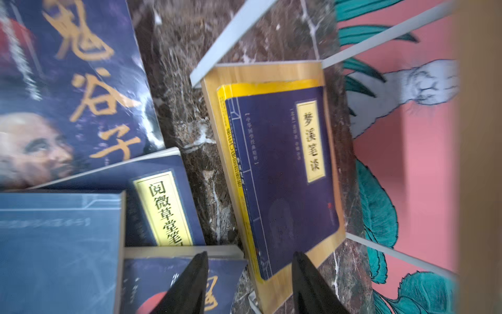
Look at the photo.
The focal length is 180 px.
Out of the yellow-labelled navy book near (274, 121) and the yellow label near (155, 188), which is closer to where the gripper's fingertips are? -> yellow label
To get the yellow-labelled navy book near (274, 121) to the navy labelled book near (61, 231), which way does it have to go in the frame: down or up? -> down
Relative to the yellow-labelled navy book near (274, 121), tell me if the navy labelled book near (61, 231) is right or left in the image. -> left
